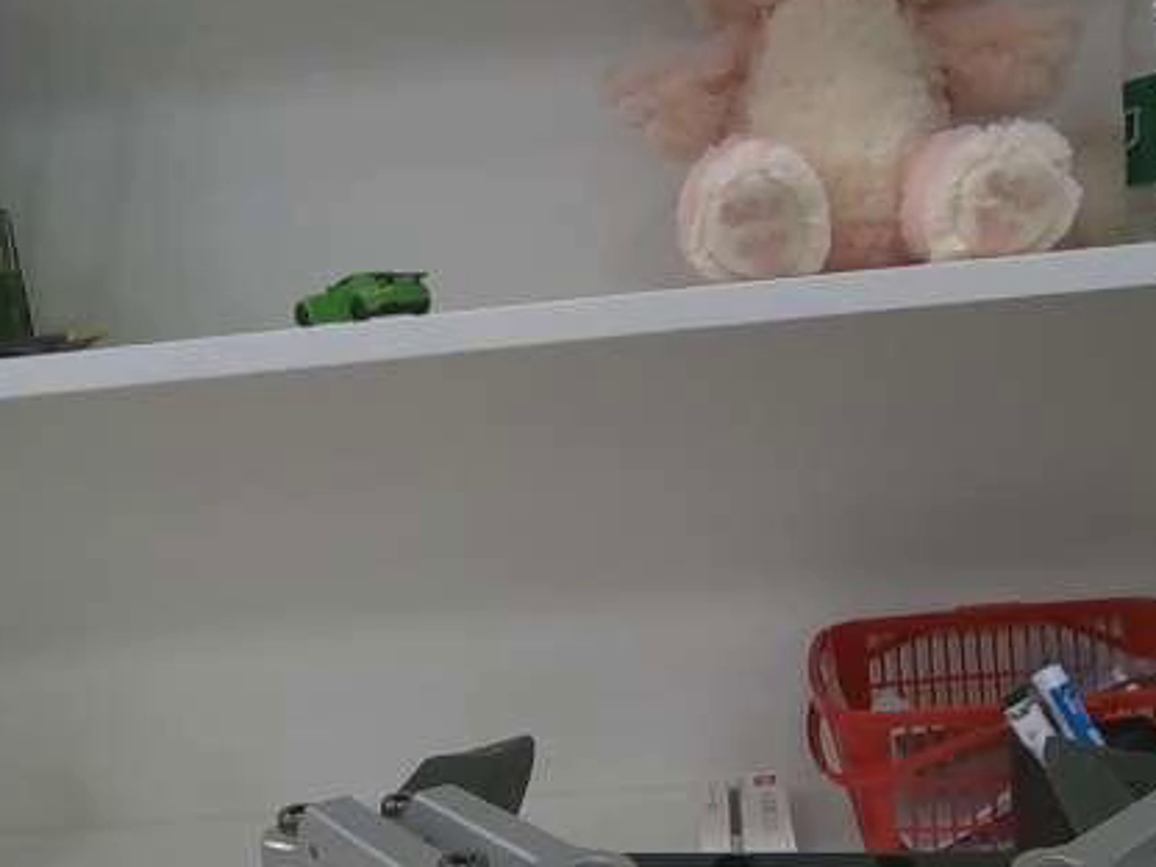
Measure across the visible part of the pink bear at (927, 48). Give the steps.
Actual size ≈ 20.6 cm
Endpoints: (684, 53), (1073, 46)
Size in pixels = √((1073 − 684)² + (53 − 46)²) = 389 px
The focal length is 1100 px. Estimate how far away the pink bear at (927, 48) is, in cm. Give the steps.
Depth = focal length × actual size / size in pixels = 1100 × 20.6 / 389 = 58.3 cm
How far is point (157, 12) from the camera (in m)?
0.704
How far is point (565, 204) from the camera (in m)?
0.717
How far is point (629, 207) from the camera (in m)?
0.715
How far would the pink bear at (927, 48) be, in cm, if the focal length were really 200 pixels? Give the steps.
Depth = focal length × actual size / size in pixels = 200 × 20.6 / 389 = 10.6 cm
